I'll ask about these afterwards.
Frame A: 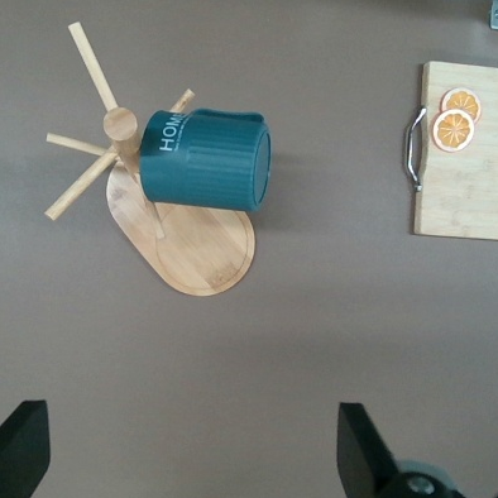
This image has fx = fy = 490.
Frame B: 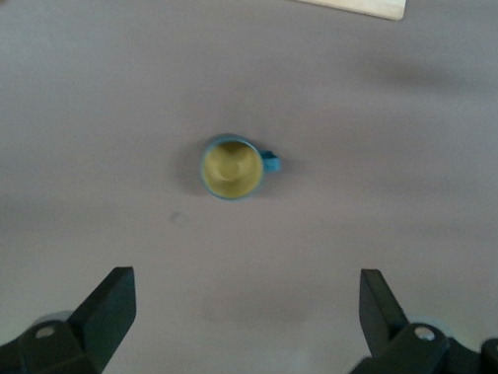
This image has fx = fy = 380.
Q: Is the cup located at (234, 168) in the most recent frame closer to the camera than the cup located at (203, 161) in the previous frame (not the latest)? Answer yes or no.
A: no
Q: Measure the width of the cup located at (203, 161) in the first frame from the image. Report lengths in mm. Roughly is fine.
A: 112
